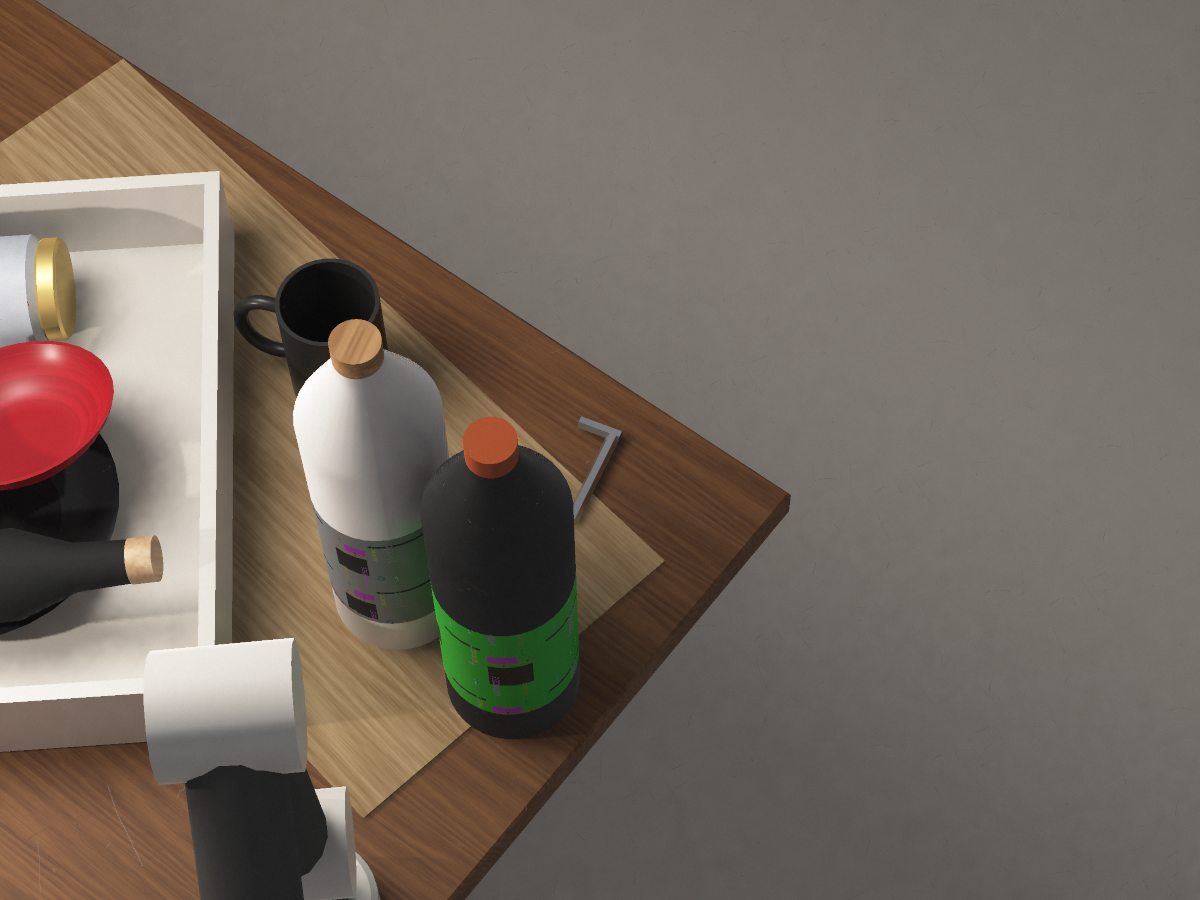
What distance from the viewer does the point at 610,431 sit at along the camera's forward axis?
1.652 meters

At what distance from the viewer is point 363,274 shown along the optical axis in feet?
5.286

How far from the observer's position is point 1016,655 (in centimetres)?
250.4

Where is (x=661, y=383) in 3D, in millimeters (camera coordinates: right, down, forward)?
(69, -75, 2675)

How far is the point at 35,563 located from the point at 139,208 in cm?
31.0

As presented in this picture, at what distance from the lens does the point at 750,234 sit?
277.5cm

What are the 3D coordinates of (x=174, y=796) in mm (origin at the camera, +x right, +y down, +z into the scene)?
(-274, 223, 1532)

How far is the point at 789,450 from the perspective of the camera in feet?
8.630

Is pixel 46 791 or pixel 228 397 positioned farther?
pixel 228 397

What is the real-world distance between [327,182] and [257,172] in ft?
3.435

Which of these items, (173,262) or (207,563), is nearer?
(207,563)

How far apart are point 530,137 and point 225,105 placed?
372 mm

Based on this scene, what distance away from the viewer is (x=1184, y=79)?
288.3cm

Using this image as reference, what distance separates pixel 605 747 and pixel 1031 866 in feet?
1.464

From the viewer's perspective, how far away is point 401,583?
149.8 centimetres

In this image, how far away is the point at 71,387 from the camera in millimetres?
1615

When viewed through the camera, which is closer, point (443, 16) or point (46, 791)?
point (46, 791)
